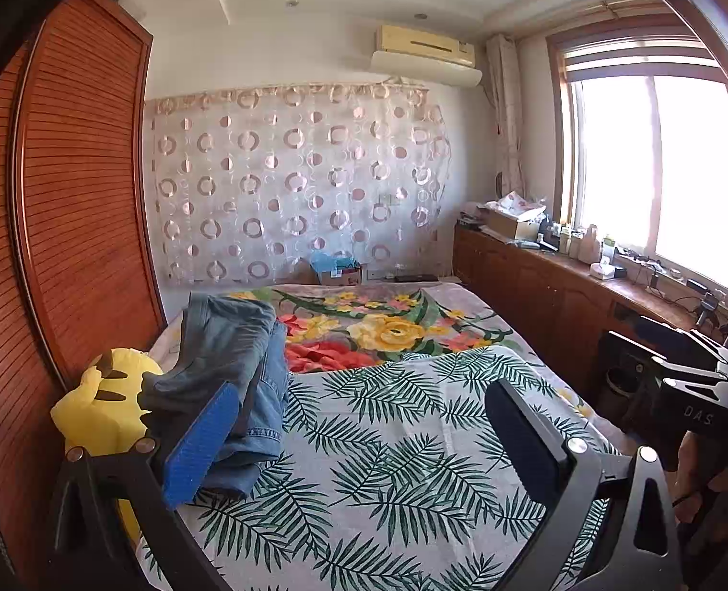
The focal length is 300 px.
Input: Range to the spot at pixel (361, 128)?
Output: Looks like 1.909 m.
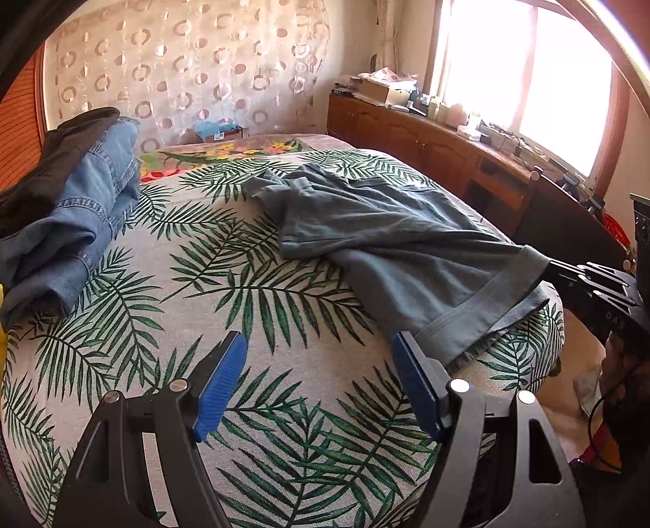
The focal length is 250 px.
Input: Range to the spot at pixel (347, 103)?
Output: Looks like 1.719 m.
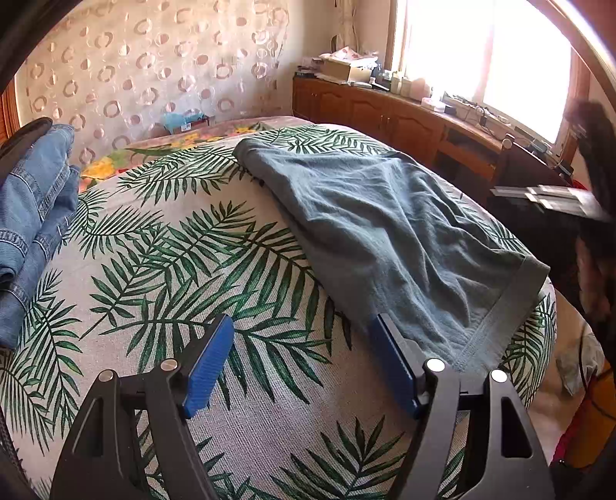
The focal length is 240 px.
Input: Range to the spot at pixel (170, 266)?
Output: Looks like 0.159 m.
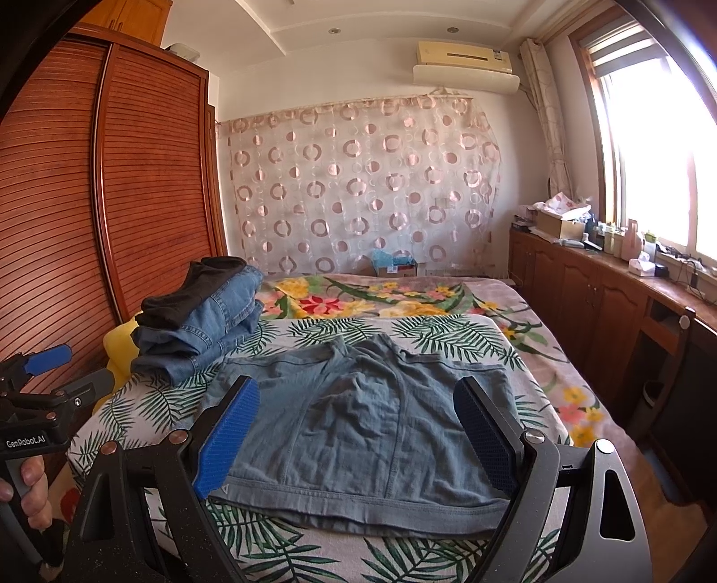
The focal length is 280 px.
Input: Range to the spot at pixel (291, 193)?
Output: Looks like 2.109 m.
